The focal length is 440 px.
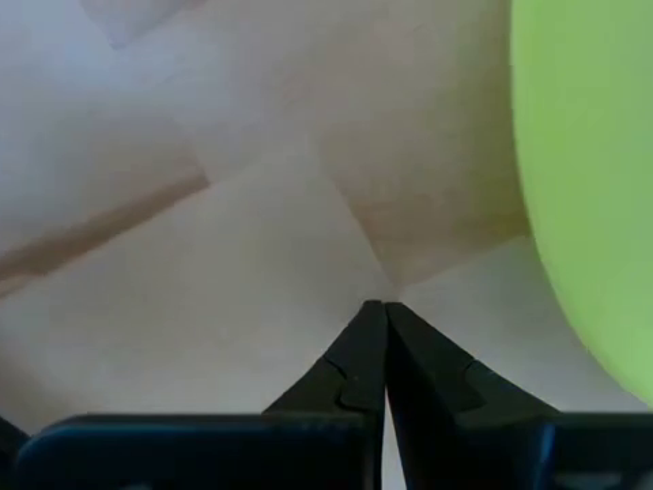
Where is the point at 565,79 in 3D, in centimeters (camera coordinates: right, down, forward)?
(4.6, -3.2, 8.1)

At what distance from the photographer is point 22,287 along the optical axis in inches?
4.11

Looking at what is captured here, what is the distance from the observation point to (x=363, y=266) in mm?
104

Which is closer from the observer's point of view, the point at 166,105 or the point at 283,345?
the point at 166,105

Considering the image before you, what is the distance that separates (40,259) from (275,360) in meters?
0.060

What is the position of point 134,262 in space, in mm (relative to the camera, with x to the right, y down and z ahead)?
(-43, 4, 101)

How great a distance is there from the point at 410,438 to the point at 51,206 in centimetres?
8.6

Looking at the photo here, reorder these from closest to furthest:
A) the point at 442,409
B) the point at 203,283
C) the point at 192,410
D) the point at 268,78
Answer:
the point at 442,409, the point at 268,78, the point at 203,283, the point at 192,410

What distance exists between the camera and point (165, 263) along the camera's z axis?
0.101 m

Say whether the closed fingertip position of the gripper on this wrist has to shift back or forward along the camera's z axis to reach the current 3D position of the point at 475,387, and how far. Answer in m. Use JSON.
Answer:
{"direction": "back", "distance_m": 0.045}

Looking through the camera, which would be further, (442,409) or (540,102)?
(540,102)

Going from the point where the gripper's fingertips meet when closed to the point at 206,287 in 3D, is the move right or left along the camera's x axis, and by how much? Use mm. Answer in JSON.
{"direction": "left", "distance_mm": 45}

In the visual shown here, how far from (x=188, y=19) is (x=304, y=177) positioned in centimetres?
3.5

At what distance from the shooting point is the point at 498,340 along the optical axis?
0.119 m

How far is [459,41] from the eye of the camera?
80 mm

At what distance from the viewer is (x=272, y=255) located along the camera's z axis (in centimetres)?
10.2

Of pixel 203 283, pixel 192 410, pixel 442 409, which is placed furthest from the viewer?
pixel 192 410

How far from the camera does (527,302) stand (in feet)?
0.370

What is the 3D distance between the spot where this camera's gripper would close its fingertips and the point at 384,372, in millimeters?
39

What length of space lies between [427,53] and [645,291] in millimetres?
79

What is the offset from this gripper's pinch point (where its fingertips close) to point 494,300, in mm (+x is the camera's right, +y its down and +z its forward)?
(27, -6, 3)

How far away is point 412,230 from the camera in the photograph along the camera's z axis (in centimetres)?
10.0

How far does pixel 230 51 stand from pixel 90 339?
7.8 centimetres

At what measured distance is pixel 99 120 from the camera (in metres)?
0.087

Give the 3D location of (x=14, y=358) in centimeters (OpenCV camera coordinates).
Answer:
(-7.9, 2.9, 11.5)

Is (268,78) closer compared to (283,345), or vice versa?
(268,78)

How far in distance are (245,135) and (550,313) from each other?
0.297ft
